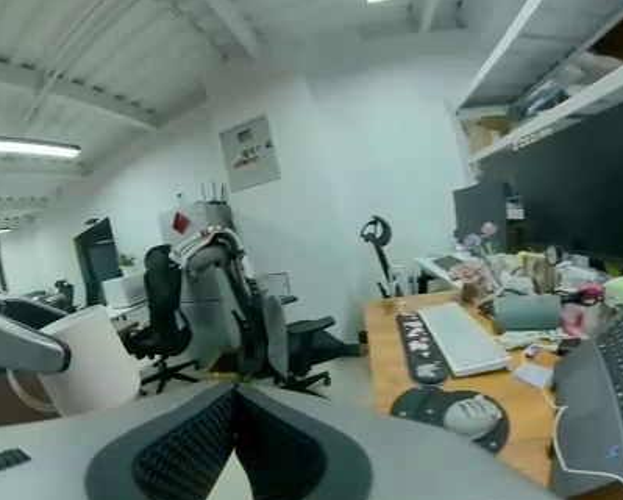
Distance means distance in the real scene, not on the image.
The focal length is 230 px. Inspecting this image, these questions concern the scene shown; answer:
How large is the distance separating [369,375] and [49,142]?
11.674ft

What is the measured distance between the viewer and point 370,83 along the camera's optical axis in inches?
74.03

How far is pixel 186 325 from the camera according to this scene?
160.2 cm

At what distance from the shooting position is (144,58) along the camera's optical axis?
1410 millimetres

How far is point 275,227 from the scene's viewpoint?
1986 millimetres

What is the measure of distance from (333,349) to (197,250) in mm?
883

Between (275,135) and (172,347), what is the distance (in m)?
1.897

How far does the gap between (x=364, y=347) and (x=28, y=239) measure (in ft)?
22.364

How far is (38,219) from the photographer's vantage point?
2876mm

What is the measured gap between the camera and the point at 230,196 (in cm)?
200.5

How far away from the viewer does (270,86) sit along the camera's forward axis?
184.0cm

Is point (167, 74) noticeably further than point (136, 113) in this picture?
No

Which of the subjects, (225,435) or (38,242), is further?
(38,242)

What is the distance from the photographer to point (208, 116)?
2.114 metres

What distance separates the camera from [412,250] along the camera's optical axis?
6.478ft

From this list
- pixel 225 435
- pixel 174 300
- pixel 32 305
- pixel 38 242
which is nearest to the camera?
pixel 225 435

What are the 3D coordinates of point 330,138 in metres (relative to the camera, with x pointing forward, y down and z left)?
(1.946, -0.925, -0.187)

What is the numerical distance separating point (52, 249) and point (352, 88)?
564.4 centimetres

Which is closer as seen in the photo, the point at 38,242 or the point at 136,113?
the point at 136,113

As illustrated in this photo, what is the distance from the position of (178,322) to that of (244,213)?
1.085 metres

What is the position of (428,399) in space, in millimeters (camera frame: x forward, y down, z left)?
(417, 279, -246)

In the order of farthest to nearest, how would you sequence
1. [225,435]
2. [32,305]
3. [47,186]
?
[47,186] > [32,305] > [225,435]

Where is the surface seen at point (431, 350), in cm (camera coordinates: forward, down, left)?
(58.2, 24.7, -32.0)
